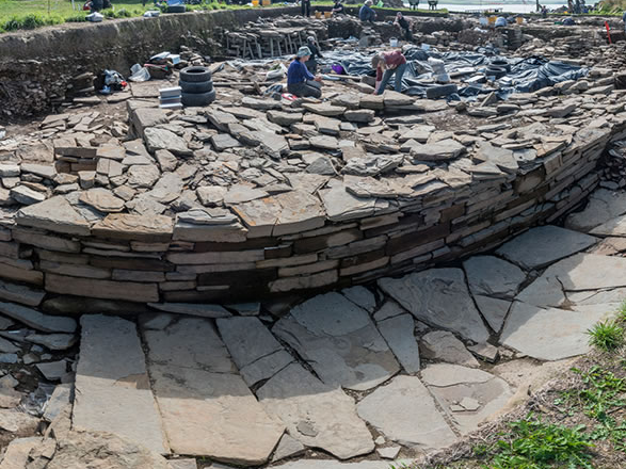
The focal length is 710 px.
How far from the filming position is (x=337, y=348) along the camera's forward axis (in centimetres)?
594

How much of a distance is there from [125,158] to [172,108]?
249 cm

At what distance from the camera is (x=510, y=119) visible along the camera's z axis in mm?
9230

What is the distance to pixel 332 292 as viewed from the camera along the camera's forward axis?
6508 millimetres

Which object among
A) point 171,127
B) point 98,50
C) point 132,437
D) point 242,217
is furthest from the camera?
point 98,50

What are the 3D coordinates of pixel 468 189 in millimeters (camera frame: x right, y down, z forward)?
(1509, -444, 6908)

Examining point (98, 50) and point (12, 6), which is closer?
point (98, 50)

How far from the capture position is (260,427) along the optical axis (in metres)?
4.88

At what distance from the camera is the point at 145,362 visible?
5454 mm

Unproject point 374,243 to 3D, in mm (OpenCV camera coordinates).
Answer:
(566, 80, 6534)

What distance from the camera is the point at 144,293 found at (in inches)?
234

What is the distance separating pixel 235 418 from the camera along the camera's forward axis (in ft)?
16.3

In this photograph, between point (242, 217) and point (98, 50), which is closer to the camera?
point (242, 217)

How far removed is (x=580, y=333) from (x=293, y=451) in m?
2.65

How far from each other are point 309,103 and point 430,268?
342cm

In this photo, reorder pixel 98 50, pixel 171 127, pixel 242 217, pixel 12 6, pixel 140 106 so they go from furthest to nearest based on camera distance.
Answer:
pixel 12 6 > pixel 98 50 > pixel 140 106 > pixel 171 127 > pixel 242 217

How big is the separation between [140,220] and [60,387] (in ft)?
4.81

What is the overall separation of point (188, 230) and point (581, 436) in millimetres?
3328

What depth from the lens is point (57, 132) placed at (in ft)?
32.7

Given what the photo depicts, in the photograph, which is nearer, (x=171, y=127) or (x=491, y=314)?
(x=491, y=314)

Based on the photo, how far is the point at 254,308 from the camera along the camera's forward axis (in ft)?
20.1

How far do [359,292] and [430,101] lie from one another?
15.0 ft

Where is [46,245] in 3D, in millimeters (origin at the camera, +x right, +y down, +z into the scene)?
(-2253, 94, 5877)
